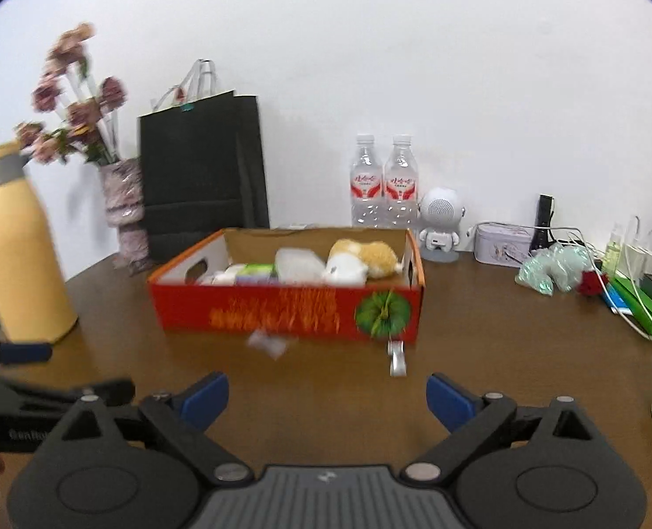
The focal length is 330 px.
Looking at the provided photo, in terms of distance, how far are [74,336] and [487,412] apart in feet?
1.680

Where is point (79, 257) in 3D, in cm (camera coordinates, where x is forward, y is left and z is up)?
(84.4, 80.2, 4.7)

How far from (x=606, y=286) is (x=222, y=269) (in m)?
0.661

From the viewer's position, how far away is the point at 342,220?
2.163 ft

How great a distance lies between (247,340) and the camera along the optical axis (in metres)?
0.355

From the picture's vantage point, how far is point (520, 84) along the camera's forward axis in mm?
477

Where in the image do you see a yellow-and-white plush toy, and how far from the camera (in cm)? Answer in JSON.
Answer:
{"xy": [363, 258], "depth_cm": 46.3}

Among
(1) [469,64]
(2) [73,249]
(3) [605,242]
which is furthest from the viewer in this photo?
(2) [73,249]

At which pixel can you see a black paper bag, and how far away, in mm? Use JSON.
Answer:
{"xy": [202, 170], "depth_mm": 556}

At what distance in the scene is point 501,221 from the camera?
0.590m

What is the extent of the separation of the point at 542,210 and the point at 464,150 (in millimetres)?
200

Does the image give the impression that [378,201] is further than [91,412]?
Yes

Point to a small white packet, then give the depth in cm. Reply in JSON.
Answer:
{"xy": [268, 343], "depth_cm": 34.5}

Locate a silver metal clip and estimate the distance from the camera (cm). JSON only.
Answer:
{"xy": [395, 358], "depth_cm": 30.7}

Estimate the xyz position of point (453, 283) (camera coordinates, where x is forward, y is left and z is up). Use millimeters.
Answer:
(473, -195, -27)

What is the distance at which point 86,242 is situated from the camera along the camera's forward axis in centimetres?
81.5

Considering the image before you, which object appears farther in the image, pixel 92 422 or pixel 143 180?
pixel 143 180

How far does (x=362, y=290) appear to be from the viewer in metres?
0.315

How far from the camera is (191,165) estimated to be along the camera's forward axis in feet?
1.827

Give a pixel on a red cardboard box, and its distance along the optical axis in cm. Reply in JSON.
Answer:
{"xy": [293, 313], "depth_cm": 33.9}

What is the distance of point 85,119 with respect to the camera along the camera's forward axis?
1.524ft

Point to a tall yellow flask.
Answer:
[24,255]

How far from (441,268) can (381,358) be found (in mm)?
271
